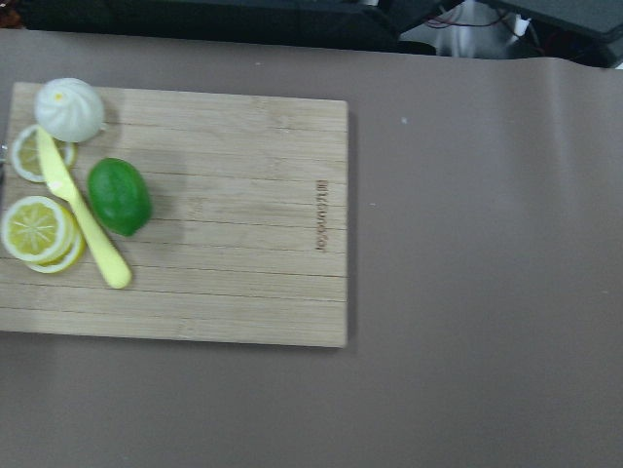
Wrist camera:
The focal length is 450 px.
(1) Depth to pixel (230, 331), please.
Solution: 40.9 cm
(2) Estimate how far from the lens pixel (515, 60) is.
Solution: 48.1 cm
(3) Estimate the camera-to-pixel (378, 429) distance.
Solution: 41.1 cm
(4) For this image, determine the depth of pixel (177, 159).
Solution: 43.7 cm
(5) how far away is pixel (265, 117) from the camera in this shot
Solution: 44.6 cm
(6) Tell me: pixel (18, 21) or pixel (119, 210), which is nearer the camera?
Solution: Pixel (119, 210)
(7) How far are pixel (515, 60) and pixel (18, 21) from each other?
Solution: 53.2 cm
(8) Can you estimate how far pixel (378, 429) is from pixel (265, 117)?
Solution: 31.3 cm
